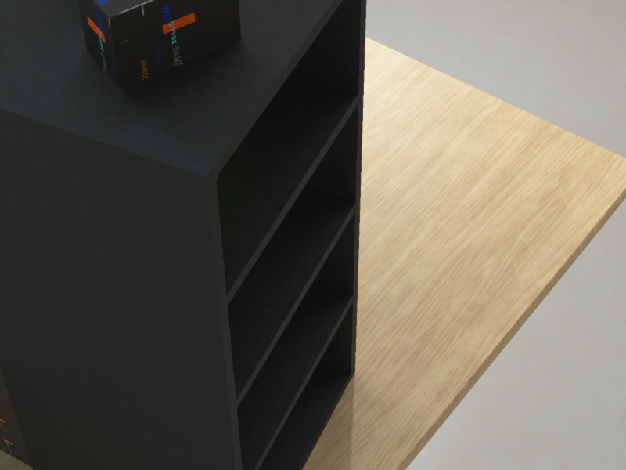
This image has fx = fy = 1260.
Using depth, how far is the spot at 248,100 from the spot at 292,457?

0.69 m

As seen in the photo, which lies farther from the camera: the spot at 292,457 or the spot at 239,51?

The spot at 292,457

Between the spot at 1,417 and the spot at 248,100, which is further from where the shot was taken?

The spot at 1,417

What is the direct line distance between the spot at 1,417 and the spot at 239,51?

0.69 m

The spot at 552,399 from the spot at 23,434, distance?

1.32 m

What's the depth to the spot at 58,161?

1.12 m

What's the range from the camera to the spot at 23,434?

1.56 m

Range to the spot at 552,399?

2.57 m

